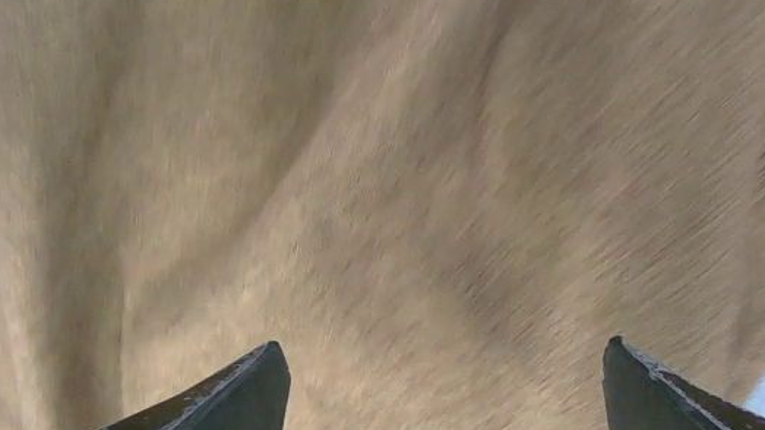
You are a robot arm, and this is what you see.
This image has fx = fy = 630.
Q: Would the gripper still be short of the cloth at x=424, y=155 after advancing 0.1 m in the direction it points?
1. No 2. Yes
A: 1
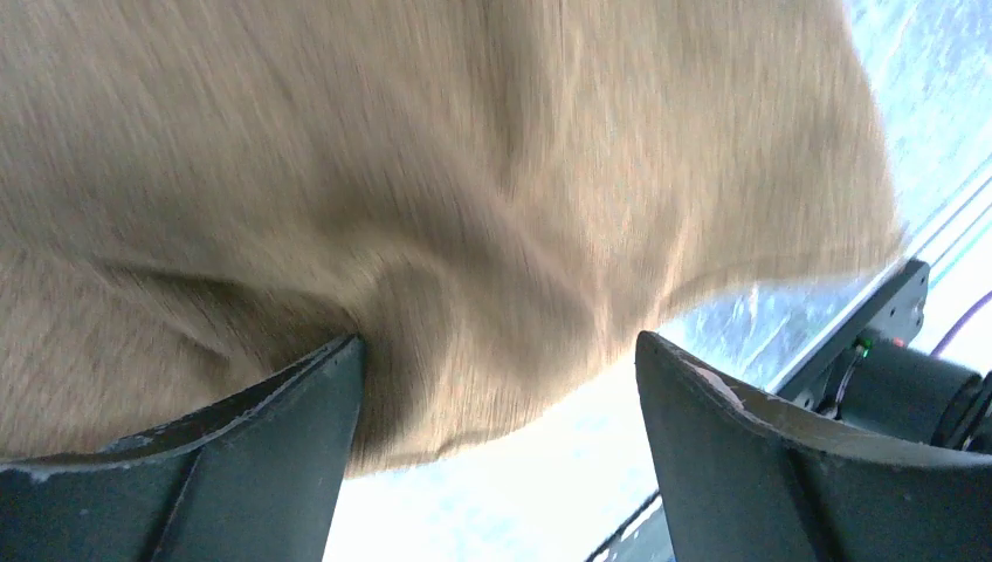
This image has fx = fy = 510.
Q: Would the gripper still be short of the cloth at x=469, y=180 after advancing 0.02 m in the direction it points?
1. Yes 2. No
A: 1
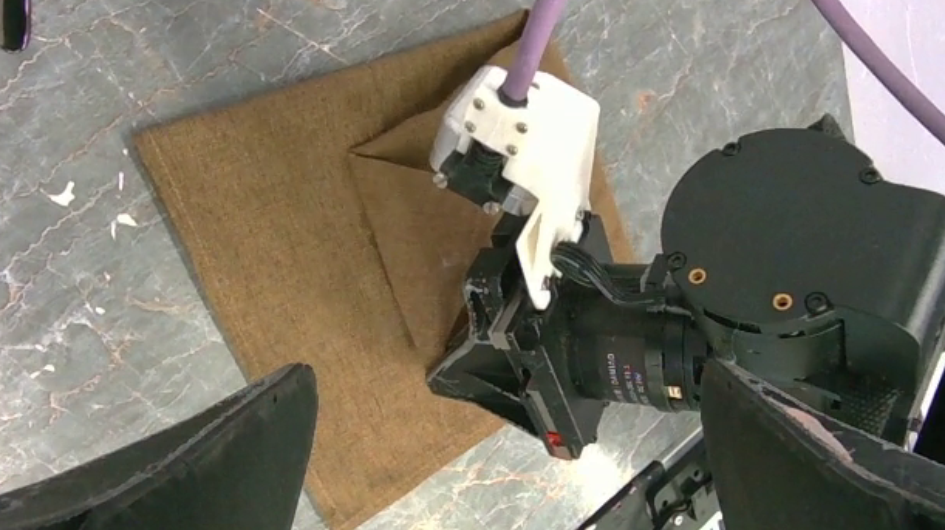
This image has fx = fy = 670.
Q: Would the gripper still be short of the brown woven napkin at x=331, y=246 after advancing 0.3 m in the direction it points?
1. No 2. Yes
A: 1
